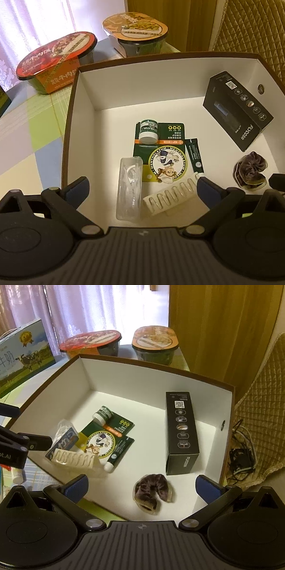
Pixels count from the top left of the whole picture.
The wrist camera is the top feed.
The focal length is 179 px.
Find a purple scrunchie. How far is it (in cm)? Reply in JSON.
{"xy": [250, 172], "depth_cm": 23.8}
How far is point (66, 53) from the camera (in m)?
0.34
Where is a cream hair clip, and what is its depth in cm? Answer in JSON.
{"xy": [169, 197], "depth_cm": 22.6}
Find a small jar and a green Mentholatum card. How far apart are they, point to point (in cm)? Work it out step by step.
Small jar: pixel (148, 131), depth ≈ 29.3 cm
Green Mentholatum card: pixel (163, 160), depth ≈ 29.6 cm
Difference in the image plane ≈ 5.4 cm
Depth difference = 29.6 - 29.3 = 0.3 cm
Straight-line distance = √(difference in the image plane² + depth difference²) = √(5.4² + 0.3²) = 5.4 cm
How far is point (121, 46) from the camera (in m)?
0.39
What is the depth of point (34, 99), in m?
0.40
